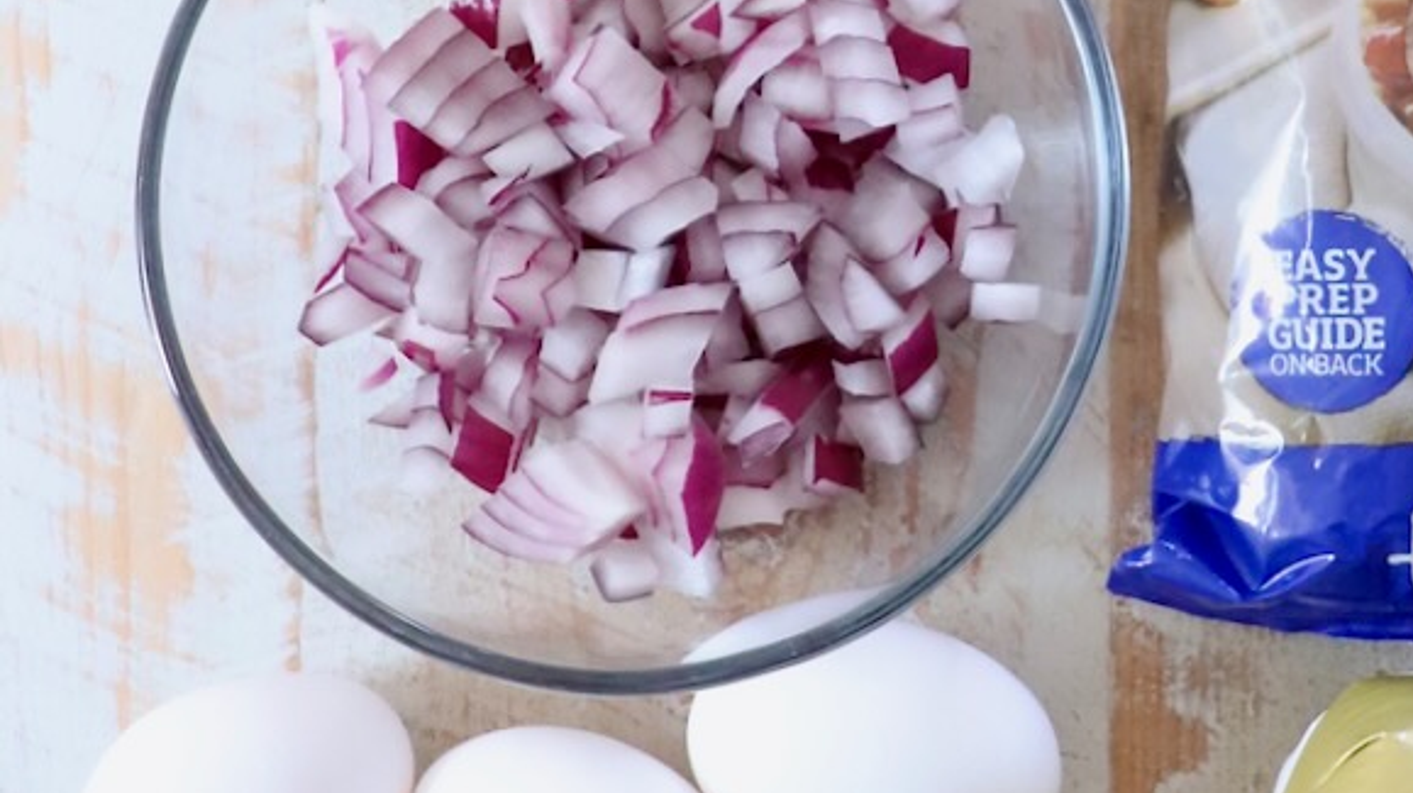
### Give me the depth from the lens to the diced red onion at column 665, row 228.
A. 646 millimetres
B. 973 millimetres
A

